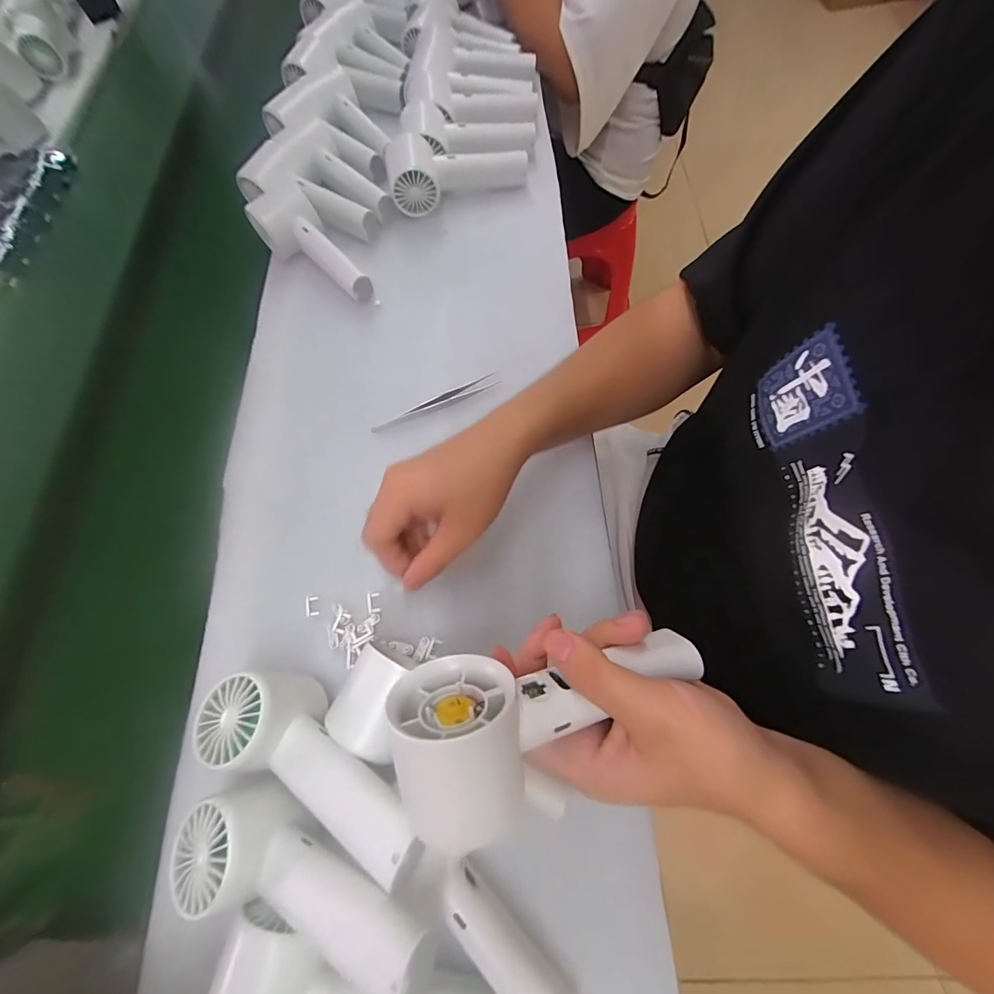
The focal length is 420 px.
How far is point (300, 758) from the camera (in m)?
0.231
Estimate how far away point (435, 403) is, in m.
0.388
